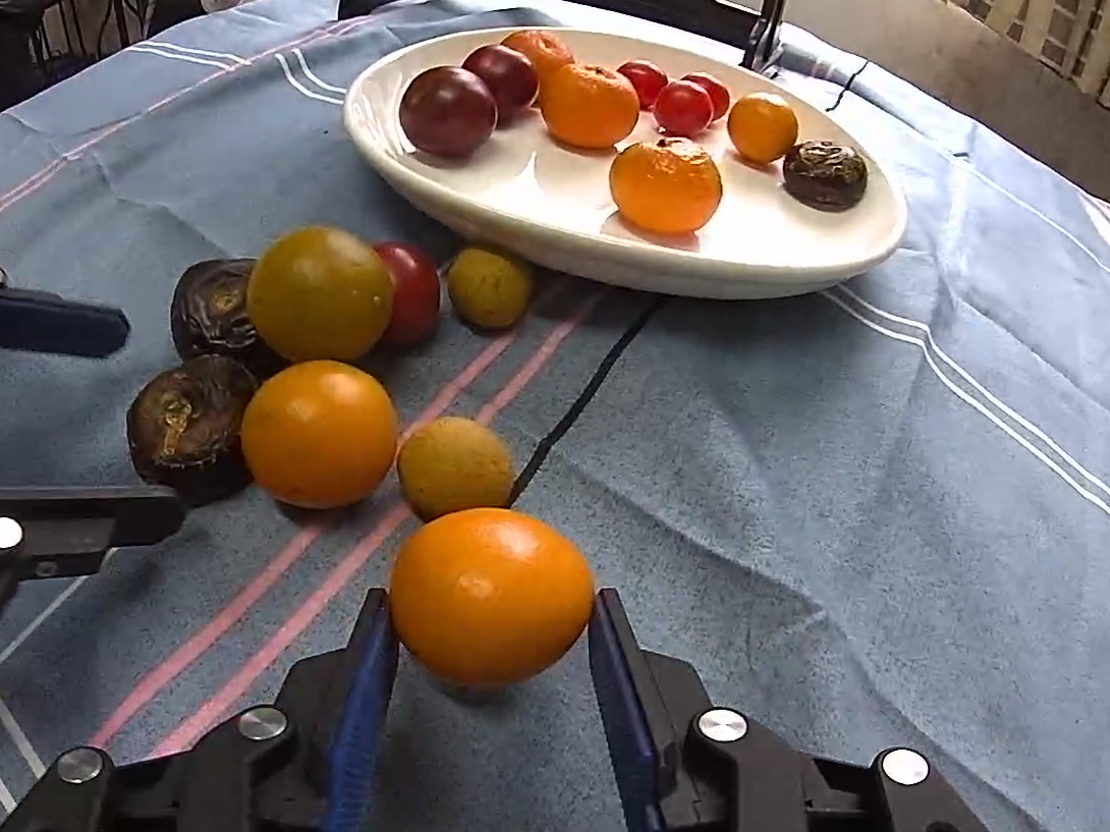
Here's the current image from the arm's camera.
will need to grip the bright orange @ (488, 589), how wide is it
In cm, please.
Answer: 4
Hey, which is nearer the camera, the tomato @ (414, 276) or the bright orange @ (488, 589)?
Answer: bright orange
